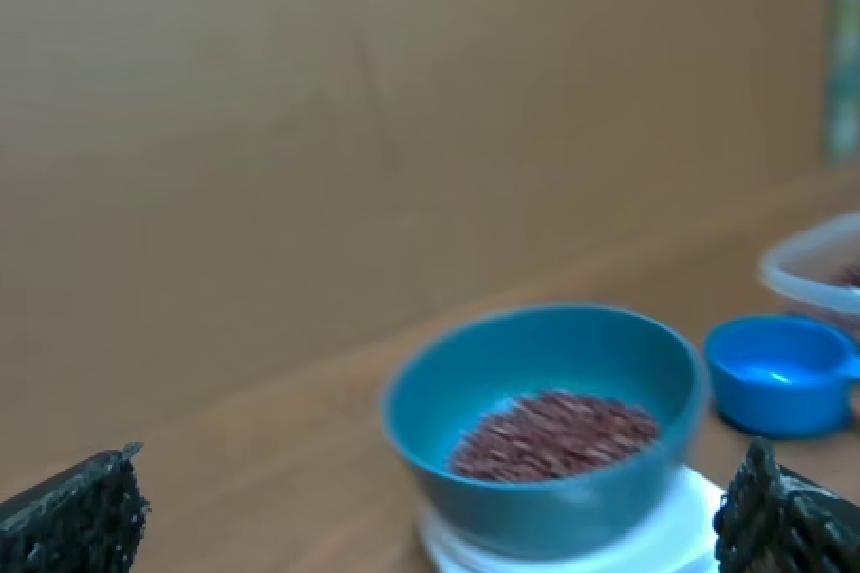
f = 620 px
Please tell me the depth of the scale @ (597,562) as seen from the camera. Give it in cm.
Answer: Around 29.8 centimetres
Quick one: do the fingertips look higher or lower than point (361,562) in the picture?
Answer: Higher
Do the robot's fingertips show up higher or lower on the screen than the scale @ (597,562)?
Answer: Higher
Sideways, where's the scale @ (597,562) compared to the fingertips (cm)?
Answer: Right by 7.4 centimetres
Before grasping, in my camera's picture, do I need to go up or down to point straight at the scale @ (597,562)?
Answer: Down
